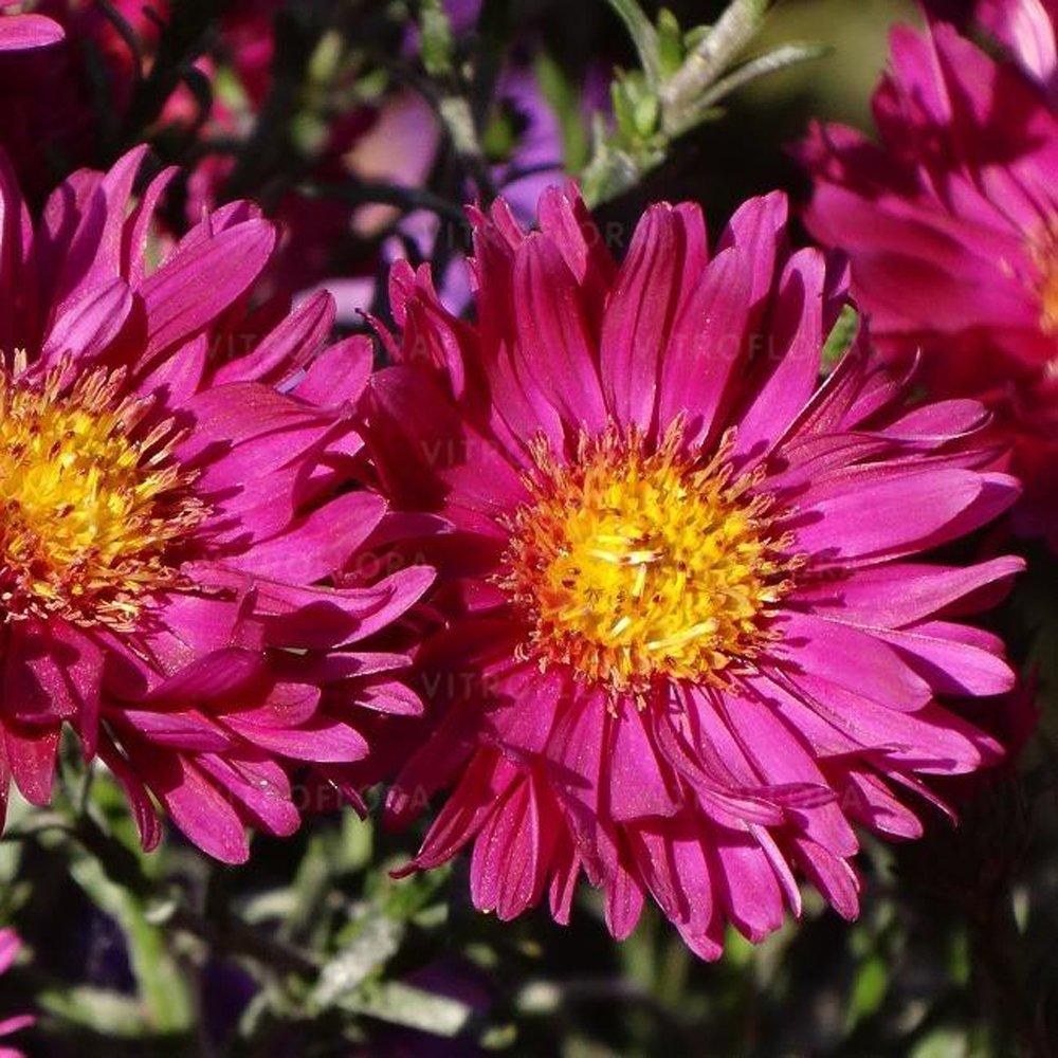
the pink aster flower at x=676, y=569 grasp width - 4 cm
